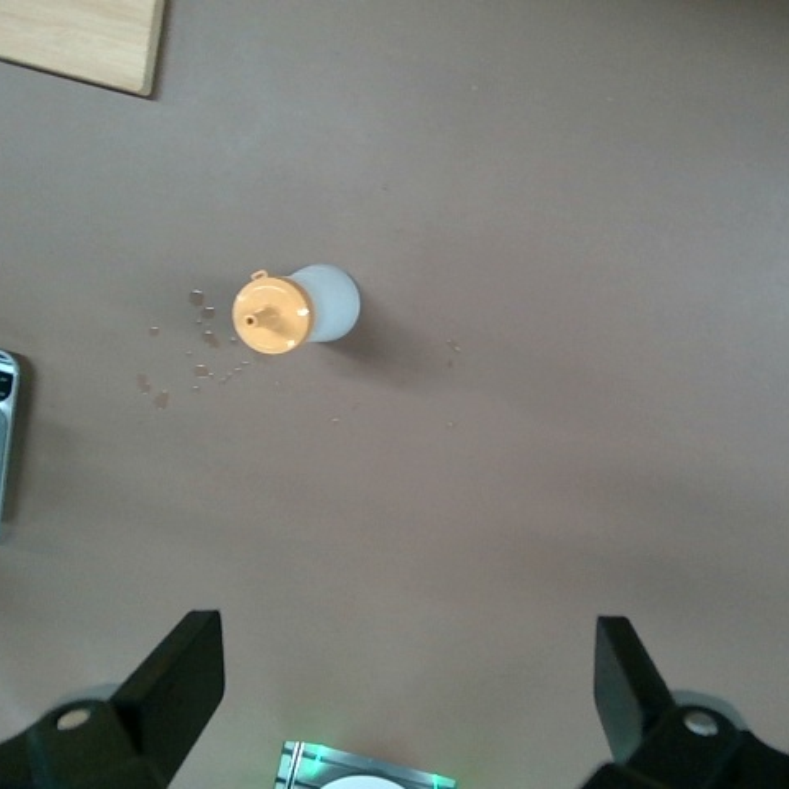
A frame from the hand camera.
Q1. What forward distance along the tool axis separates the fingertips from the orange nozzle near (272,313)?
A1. 281 mm.

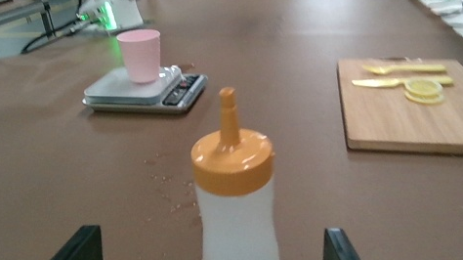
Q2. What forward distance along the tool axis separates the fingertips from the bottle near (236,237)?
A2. 77 mm.

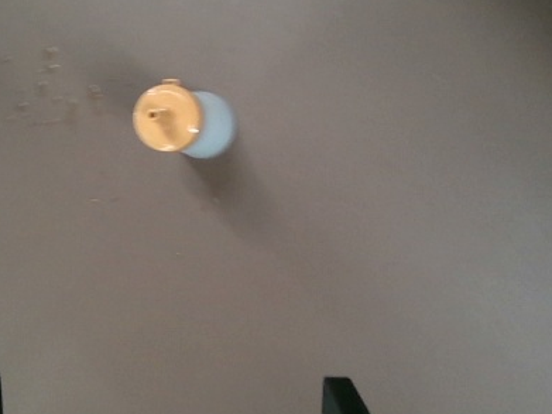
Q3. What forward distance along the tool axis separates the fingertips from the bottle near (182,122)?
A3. 287 mm.

